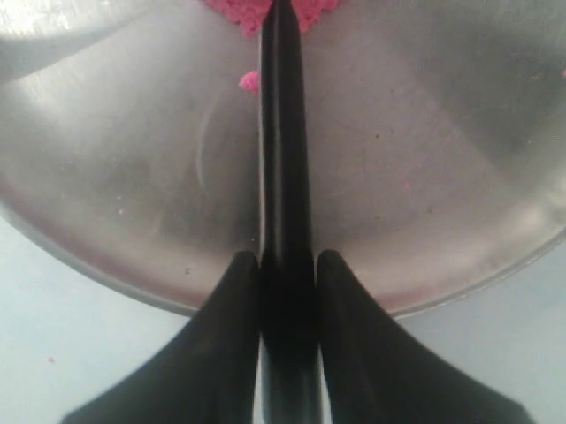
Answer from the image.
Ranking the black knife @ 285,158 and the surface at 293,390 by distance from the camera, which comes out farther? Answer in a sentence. When the black knife @ 285,158 and the surface at 293,390 are compared by camera distance, the farther is the black knife @ 285,158.
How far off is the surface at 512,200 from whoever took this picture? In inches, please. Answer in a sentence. The range from the camera to the surface at 512,200 is 6.1 in.
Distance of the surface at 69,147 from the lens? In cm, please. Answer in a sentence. Looking through the camera, the surface at 69,147 is about 14.3 cm away.
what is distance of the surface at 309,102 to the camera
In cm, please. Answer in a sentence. From the viewpoint of this photo, the surface at 309,102 is 15.1 cm away.
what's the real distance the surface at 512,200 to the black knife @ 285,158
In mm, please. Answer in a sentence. From the surface at 512,200 to the black knife @ 285,158 it is 84 mm.
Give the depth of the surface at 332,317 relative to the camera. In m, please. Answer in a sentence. The distance from the camera to the surface at 332,317 is 0.086 m.
